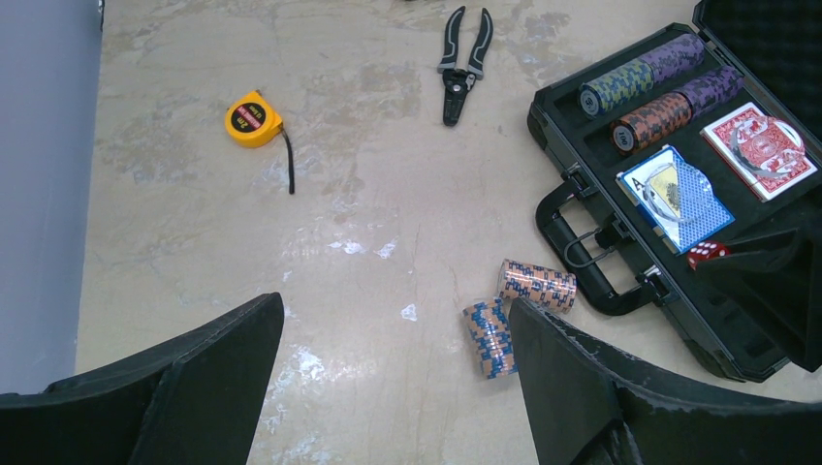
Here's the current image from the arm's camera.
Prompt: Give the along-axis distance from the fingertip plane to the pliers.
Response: about 0.394 m

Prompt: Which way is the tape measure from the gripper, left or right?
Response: left

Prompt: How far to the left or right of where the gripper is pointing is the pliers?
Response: right by 0.057 m

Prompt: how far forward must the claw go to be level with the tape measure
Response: about 0.334 m

